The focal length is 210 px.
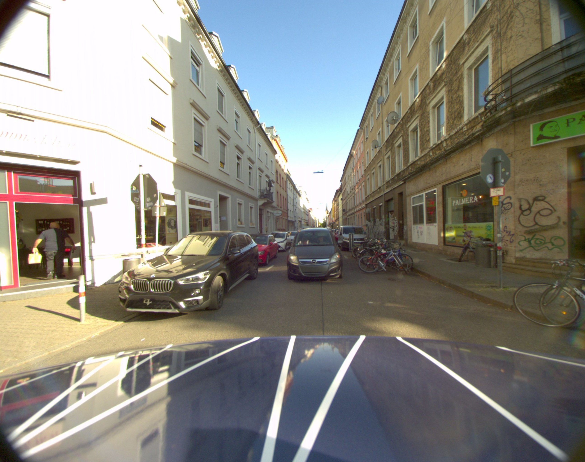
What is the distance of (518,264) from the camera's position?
588 centimetres

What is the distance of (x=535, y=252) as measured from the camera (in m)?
5.65

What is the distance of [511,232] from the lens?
606 centimetres

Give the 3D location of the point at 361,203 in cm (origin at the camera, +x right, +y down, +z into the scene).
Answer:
(971, -421, 2920)

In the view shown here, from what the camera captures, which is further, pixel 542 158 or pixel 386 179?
pixel 386 179

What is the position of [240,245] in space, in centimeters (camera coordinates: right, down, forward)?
(-154, 35, 592)

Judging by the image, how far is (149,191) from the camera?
4.81 meters

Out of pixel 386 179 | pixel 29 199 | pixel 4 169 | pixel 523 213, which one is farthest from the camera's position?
pixel 386 179

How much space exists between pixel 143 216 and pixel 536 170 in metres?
10.3

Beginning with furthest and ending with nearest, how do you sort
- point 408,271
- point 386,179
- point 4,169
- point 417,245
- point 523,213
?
point 386,179
point 417,245
point 408,271
point 523,213
point 4,169

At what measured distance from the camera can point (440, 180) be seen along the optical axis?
9.61m

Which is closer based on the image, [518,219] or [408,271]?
[518,219]

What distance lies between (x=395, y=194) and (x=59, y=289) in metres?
17.9

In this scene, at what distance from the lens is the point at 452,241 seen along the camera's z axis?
9.01m

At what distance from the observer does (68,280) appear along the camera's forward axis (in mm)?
6555

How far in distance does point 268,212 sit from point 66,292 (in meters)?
20.0

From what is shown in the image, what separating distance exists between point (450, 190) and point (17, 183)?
14888 millimetres

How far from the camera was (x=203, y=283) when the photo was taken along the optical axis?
3.86 meters

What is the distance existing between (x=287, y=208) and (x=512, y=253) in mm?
32106

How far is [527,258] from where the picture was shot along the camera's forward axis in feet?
18.9

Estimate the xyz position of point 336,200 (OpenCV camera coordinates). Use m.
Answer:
(16.25, -12.52, 77.60)

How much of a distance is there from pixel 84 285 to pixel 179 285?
14.3 ft

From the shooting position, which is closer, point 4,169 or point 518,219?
point 4,169
